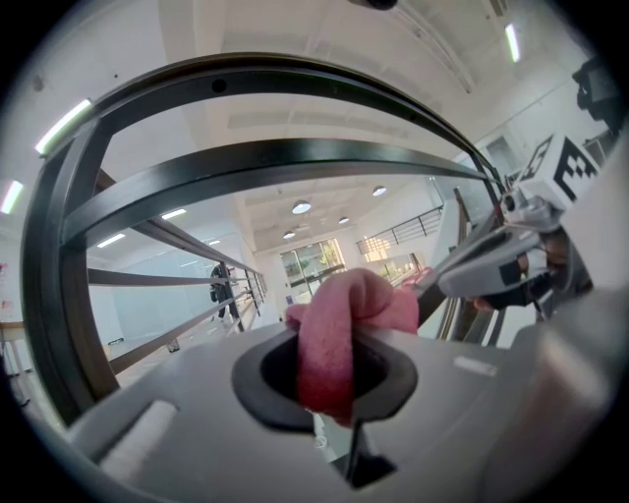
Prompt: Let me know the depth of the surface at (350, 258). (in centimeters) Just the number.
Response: 758.5

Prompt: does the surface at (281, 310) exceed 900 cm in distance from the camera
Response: no

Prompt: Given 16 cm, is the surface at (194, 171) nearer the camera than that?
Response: yes

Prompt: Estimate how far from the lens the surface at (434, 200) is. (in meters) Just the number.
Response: 4.227

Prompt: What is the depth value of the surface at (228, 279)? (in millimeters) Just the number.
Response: 1126

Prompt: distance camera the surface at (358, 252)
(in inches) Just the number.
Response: 303.2

